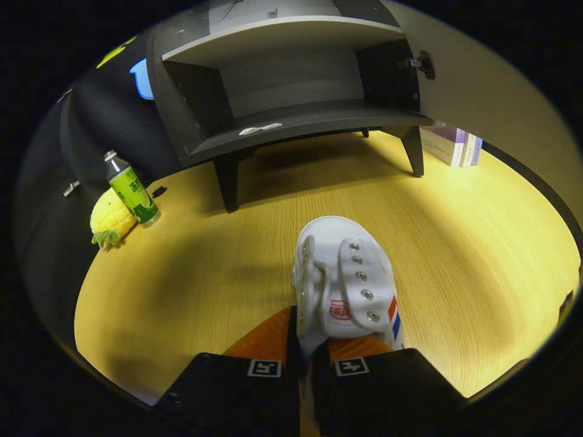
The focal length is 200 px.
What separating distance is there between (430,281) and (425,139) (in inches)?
15.77

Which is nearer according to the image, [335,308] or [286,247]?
[335,308]

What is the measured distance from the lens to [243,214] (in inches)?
11.60

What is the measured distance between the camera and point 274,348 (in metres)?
0.08

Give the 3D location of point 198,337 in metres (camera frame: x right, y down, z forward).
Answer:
(-0.099, 0.138, 0.154)

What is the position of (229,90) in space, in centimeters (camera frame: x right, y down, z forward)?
(-15.6, -35.8, 37.2)

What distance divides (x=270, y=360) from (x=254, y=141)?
0.24 meters

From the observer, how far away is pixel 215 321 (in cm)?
16.7

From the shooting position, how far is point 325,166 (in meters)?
0.37

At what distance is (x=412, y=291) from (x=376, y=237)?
0.08 m

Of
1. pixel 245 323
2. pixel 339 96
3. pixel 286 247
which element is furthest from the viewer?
pixel 339 96

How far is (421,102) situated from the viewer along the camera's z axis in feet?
0.61

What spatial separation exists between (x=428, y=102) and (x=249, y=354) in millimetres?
343

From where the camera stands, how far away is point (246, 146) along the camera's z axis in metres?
0.23

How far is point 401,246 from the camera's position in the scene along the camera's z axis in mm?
197

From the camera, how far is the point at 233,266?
0.22 metres

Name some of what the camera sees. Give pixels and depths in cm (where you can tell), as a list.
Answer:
- green-labelled plastic bottle [131,188]
- small white sticker [252,130]: 23.9 cm
- metal hinge [422,63]
- yellow plush pineapple toy [110,223]
- pale cabinet door [495,102]
- yellow wood-grain tabletop [477,243]

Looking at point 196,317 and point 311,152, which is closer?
point 196,317
